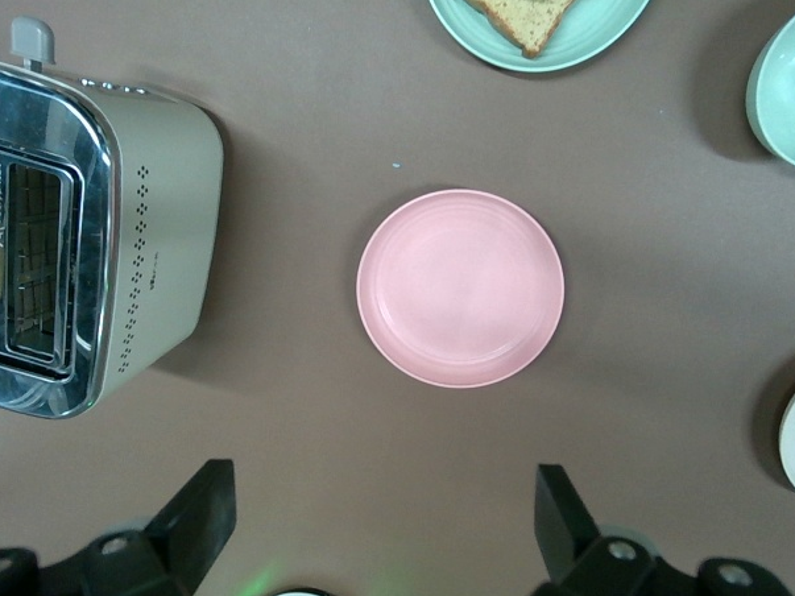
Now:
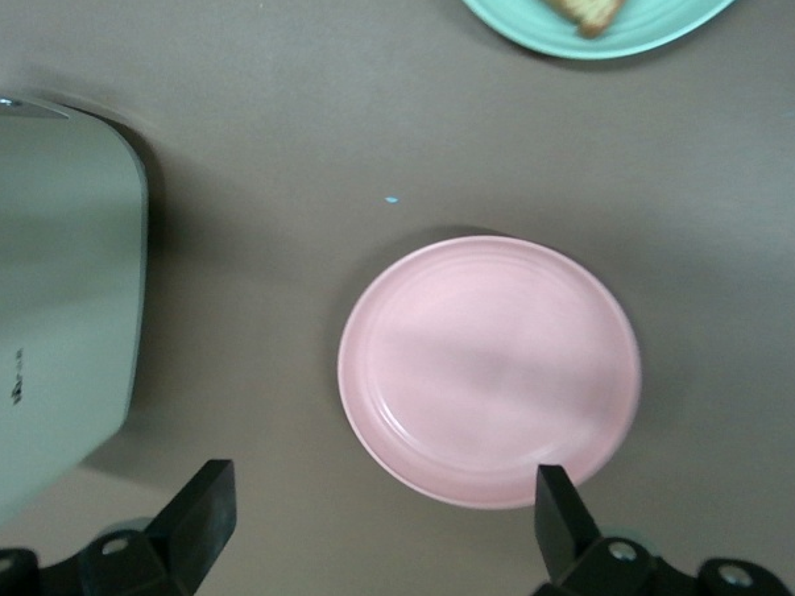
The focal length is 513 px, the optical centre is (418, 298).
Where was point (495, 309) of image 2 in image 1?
[467, 244]
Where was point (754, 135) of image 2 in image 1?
[641, 124]
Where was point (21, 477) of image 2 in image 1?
[146, 346]
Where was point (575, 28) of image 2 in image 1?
[521, 51]
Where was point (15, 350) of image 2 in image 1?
[154, 252]
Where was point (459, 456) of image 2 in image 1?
[441, 353]
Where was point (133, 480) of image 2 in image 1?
[196, 378]
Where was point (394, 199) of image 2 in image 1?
[398, 165]
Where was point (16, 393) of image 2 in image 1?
[151, 282]
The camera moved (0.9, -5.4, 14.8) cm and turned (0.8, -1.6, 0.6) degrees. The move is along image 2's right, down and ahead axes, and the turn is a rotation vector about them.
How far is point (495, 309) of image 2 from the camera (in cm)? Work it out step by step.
Match in image 1: (467, 244)
Lens distortion: small
Corrected for the turn = (467, 244) rotated by (-0.8, 1.6, -0.6) degrees = (481, 250)
Disparity in y = 250 − 309 = -59 px
Pixels from centre = 250 − 298 = -48 px
Depth = (focal length × move down − pixels from centre × move ahead) / disparity = (513 × (-5.4) − (-48) × 14.8) / (-59) = (-2770.2 − (-710.4)) / (-59) = -2059.8 / (-59) = 34.9 cm
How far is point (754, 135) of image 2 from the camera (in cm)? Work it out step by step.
Match in image 1: (641, 124)
Lens distortion: small
Corrected for the turn = (641, 124) rotated by (-0.8, 1.6, -0.6) degrees = (655, 127)
Disparity in x = 655 − 754 = -99 px
Pixels from centre = 655 − 418 = 237 px
Depth = (focal length × move right − pixels from centre × move ahead) / disparity = (513 × 0.9 − 237 × 14.8) / (-99) = (461.7 − 3507.6) / (-99) = -3045.9 / (-99) = 30.8 cm
